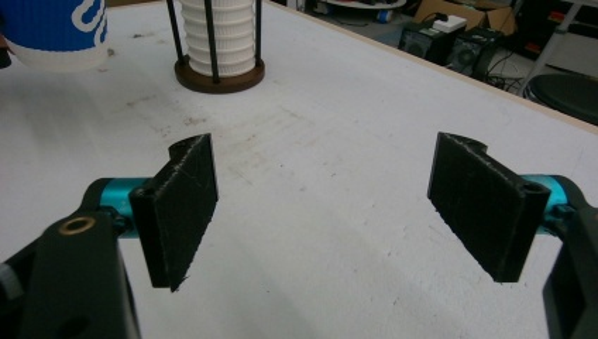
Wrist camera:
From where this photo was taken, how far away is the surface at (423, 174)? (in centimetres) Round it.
27 cm from the camera.
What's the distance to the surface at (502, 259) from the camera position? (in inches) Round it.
Around 3 in.
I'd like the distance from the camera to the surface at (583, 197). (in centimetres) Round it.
Depth: 8 cm.
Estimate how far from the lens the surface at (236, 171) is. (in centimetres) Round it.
Roughly 25 cm from the viewpoint.
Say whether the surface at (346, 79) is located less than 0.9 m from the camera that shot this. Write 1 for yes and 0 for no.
1
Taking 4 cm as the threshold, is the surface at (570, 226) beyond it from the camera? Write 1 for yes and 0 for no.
1
